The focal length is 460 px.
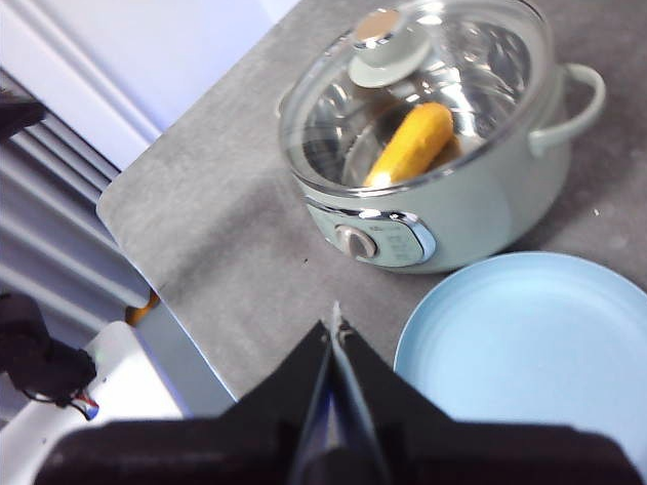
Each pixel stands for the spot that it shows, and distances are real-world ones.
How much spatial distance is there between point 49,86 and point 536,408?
1441 millimetres

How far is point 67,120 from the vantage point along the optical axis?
1.36 metres

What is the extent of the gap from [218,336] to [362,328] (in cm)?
17.1

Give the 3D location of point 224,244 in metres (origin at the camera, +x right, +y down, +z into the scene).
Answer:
(-0.128, 0.003, 0.598)

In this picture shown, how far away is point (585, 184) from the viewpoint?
1.367ft

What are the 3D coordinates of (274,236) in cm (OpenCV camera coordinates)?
(-6.0, -0.8, 56.6)

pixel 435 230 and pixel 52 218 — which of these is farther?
pixel 52 218

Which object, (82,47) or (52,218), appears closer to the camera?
(82,47)

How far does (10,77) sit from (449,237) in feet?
4.42

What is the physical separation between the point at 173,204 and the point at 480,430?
2.270 feet

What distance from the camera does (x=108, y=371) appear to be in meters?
0.56

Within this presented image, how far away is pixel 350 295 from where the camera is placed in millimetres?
466

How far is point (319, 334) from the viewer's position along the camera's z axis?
11.6 centimetres

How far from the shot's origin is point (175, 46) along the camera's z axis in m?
1.39

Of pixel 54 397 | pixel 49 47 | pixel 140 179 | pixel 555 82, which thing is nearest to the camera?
pixel 555 82

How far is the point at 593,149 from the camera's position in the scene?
0.43 metres

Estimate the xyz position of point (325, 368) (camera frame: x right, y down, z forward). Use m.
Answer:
(0.000, 0.029, 0.105)

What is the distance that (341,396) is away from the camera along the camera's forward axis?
10.2cm

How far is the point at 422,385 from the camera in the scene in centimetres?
37.3

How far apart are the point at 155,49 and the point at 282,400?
1500 millimetres

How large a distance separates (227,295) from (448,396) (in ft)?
0.93

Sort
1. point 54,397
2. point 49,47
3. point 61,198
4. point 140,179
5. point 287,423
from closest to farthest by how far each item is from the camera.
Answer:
point 287,423 → point 54,397 → point 140,179 → point 49,47 → point 61,198

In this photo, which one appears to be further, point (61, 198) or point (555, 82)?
point (61, 198)
